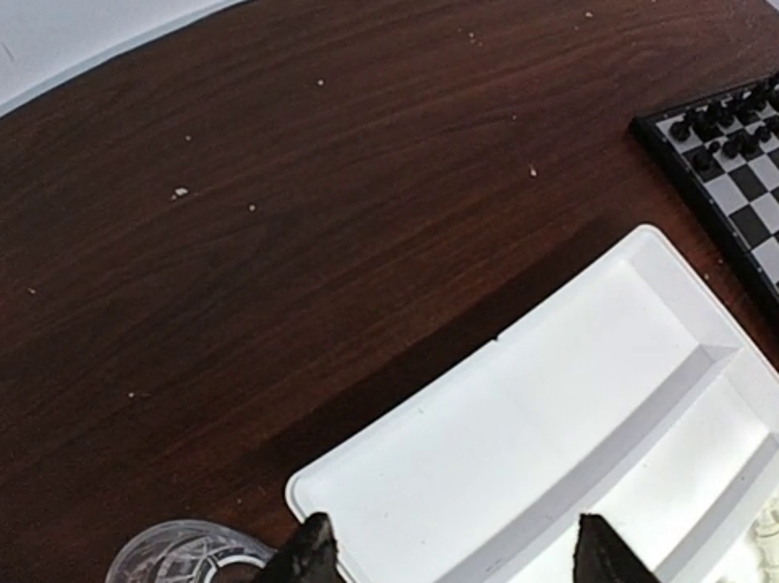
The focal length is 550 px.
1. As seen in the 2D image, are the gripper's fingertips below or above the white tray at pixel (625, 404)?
The gripper's fingertips appear below the white tray at pixel (625, 404) in the 2D image.
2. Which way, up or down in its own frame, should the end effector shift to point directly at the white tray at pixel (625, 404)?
Move down.
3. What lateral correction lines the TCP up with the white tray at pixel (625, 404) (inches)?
It comes to 4.2 in right.
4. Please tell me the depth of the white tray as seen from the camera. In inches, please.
The depth is 12.6 in.
